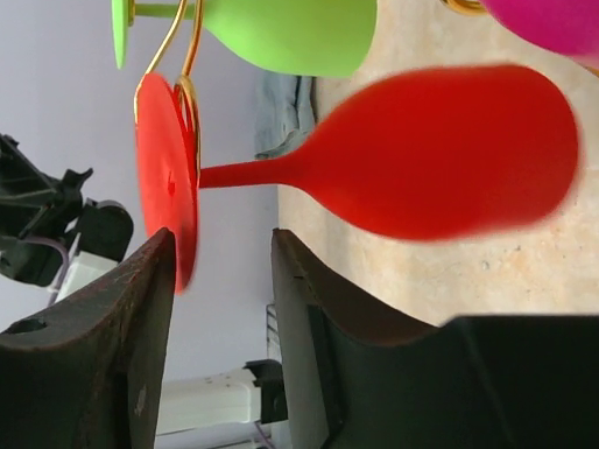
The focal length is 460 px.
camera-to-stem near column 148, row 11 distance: 11.5 inches
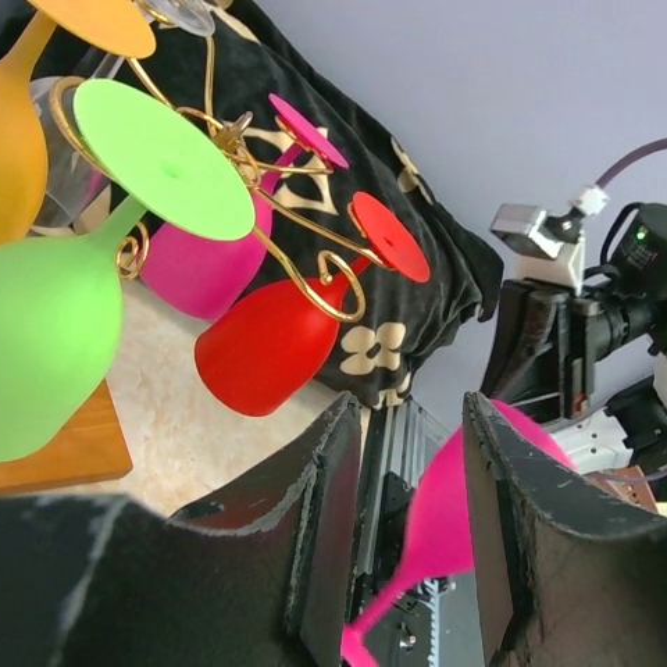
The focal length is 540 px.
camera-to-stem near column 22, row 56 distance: 9.4 inches
